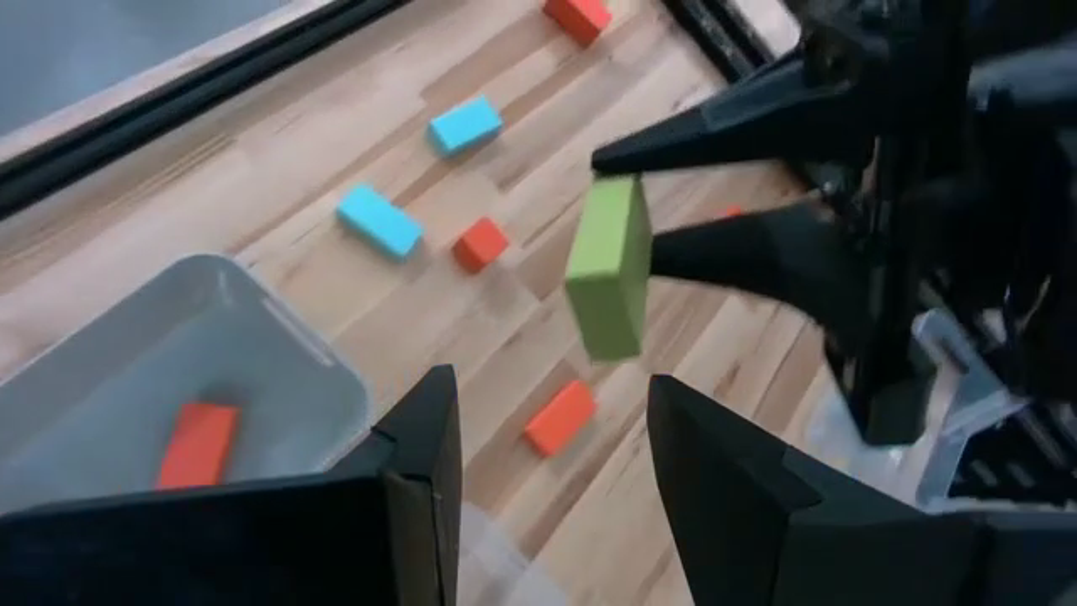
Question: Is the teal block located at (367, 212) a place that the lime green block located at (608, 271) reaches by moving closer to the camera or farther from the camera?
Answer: farther

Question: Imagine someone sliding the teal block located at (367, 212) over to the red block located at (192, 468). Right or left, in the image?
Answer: left

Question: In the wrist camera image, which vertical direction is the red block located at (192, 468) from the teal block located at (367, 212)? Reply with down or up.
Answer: down

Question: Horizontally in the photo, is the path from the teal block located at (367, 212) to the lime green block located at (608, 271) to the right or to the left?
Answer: right

